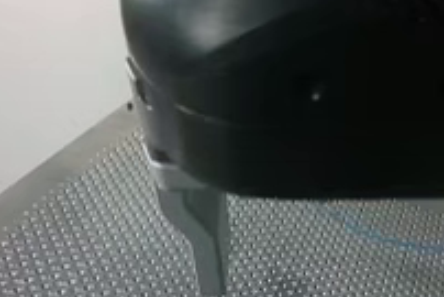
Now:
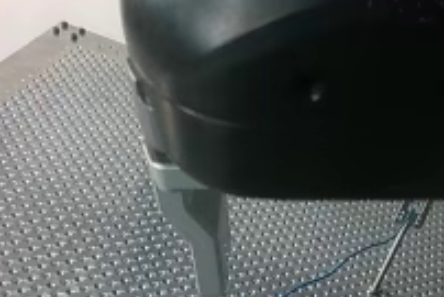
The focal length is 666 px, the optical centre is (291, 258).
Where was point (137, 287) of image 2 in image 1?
out of view
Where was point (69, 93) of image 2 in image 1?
[139, 165]
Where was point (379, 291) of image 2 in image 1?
out of view
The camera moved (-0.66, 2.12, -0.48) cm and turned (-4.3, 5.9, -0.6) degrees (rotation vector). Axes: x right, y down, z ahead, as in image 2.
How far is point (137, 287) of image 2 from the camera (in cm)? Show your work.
Same point in image 1: out of view, so can't triangulate
Estimated depth: about 70.3 cm
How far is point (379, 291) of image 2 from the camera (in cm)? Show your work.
Same point in image 1: out of view, so can't triangulate
Estimated depth: about 81.2 cm
